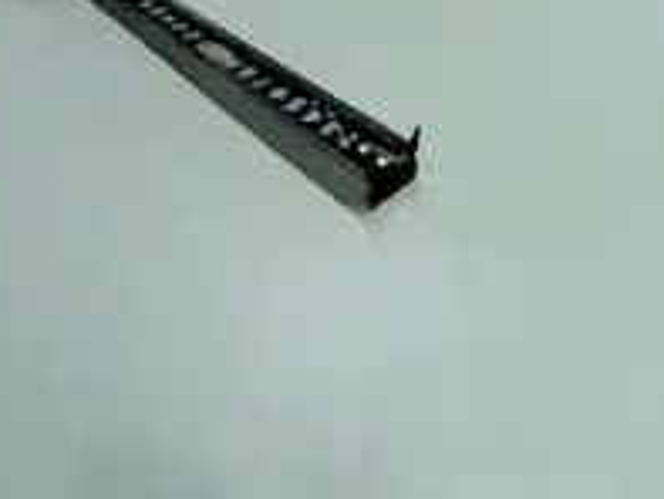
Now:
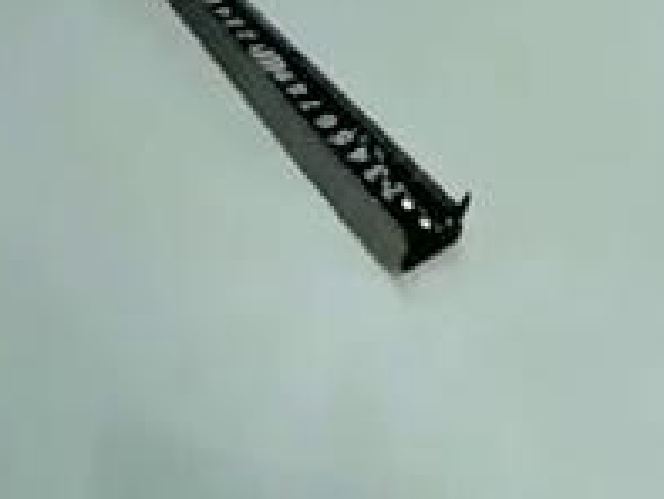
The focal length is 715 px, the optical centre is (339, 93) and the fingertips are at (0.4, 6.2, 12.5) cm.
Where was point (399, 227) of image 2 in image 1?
[359, 169]
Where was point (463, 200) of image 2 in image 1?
[414, 136]
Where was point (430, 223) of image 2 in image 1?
[387, 161]
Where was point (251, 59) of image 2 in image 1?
[199, 54]
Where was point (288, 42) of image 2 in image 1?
[233, 35]
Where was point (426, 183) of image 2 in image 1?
[378, 130]
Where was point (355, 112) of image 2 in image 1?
[304, 83]
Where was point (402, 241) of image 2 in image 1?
[364, 180]
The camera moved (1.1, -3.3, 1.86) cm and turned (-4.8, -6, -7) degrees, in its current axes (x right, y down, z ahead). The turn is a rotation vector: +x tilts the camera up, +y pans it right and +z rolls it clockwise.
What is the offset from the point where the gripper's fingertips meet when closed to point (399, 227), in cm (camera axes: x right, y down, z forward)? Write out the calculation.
In image 1: (359, 169)
Lens distortion: small
Without the rotation = (359, 169) rotated by (4.8, 6, 7) degrees = (428, 116)
Shift in y = 116 - 227 = -111 px
Pixels from centre = 116 - 93 = 23 px
Depth = (focal length * move down - pixels from centre * move ahead) / shift = (715 * (-3.3) - 23 * 1.86) / (-111) = (-2359.5 - 42.78) / (-111) = -2402.28 / (-111) = 21.6 cm
Right of the camera = (x - centre x) * depth / focal length = (399 - 339) * 21.6 / 715 = 1.8 cm
Down from the camera = (y - centre y) * depth / focal length = (227 - 93) * 21.6 / 715 = 4.0 cm
Offset = (right, down, depth) - fingertips = (1.8, 4.0, 21.6) - (0.4, 6.2, 12.5) = (1.4, -2.2, 9.1) cm
Is that point where the fingertips would close? no
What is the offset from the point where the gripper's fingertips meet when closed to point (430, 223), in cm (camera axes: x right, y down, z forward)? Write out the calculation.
In image 1: (387, 161)
Lens distortion: small
Without the rotation = (387, 161) rotated by (4.8, 6, 7) degrees = (457, 111)
Shift in y = 111 - 223 = -112 px
Pixels from centre = 111 - 93 = 18 px
Depth = (focal length * move down - pixels from centre * move ahead) / shift = (715 * (-3.3) - 18 * 1.86) / (-112) = (-2359.5 - 33.48) / (-112) = -2392.98 / (-112) = 21.4 cm
Right of the camera = (x - centre x) * depth / focal length = (430 - 339) * 21.4 / 715 = 2.7 cm
Down from the camera = (y - centre y) * depth / focal length = (223 - 93) * 21.4 / 715 = 3.9 cm
Offset = (right, down, depth) - fingertips = (2.7, 3.9, 21.4) - (0.4, 6.2, 12.5) = (2.3, -2.3, 8.9) cm
Is that point where the fingertips would close? no
